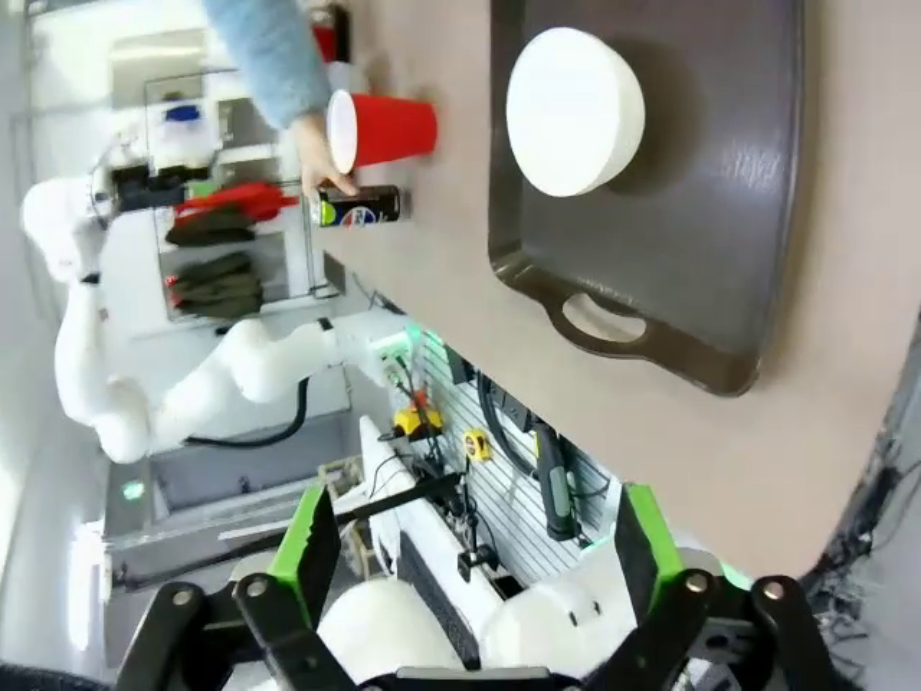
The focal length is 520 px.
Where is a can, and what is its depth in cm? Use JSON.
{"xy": [376, 205], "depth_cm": 65.1}
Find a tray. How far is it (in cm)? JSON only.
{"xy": [677, 245], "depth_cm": 32.2}
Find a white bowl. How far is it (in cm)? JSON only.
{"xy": [573, 101], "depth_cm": 29.8}
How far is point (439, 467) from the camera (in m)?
1.149
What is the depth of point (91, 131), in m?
2.864
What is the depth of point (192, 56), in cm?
306.8
